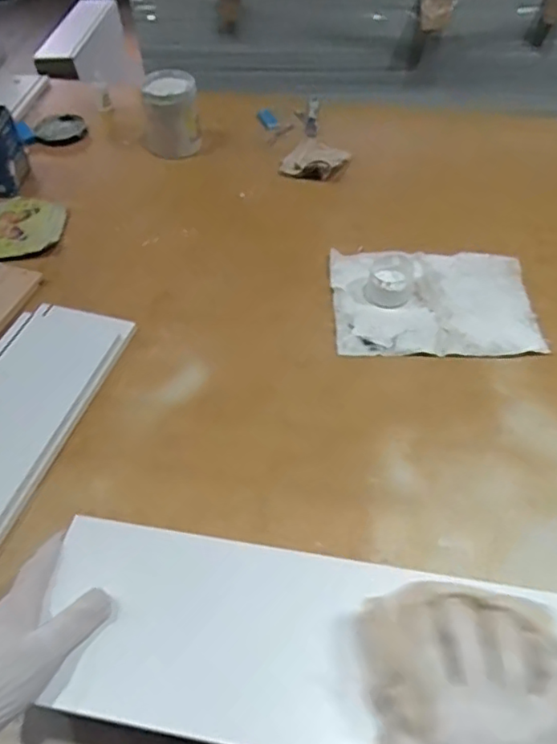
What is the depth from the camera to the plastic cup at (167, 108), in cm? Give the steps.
Edge pixels: (167, 69), (175, 159)
True size across the view ≈ 16.5 cm
Size in the image = √((175 - 167)² + (159 - 69)²) = 90 px
Focal length ≈ 570 px
Distance from the camera = focal length × true size / size in the image = 570 × 16.5 / 90 = 104.5 cm
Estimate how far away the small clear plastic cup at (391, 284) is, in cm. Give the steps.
Edge pixels: (389, 253), (389, 309)
True size across the view ≈ 7.9 cm
Size in the image = 309 - 253 = 56 px
Distance from the camera = focal length × true size / size in the image = 570 × 7.9 / 56 = 80.4 cm
